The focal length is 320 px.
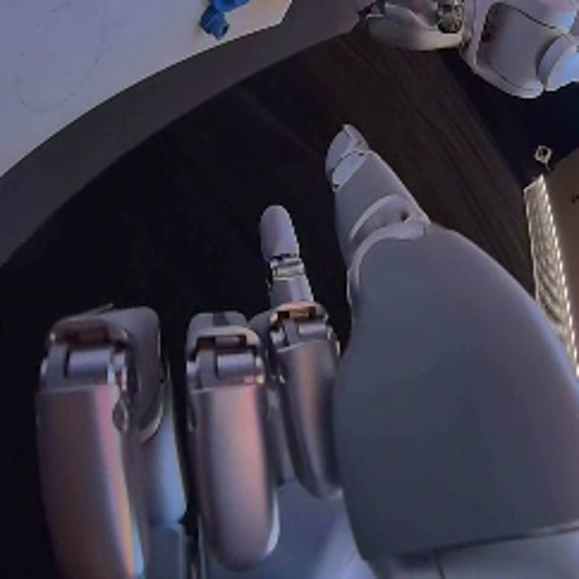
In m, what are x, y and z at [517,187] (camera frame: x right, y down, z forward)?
(1.834, -0.679, 2.127)

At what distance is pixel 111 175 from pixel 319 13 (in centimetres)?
39.5

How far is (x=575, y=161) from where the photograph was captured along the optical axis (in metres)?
1.762

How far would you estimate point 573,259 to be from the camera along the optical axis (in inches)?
55.97

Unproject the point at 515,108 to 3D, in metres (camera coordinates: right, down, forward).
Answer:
(1.749, -1.183, 1.978)

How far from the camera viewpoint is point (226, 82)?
409 mm

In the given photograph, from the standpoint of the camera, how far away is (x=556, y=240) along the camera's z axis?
1621mm

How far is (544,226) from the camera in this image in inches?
70.75

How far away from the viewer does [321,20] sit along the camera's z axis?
1.663 feet

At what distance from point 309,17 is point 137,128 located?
32.6 cm

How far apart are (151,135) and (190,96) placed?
6.0cm

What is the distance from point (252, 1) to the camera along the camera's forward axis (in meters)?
0.292

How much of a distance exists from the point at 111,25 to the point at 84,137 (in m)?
0.103

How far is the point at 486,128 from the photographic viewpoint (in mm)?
2135

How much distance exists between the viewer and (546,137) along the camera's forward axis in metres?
1.923

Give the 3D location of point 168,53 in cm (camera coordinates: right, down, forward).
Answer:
(-11.4, -16.4, 25.3)

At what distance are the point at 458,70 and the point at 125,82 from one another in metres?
2.657
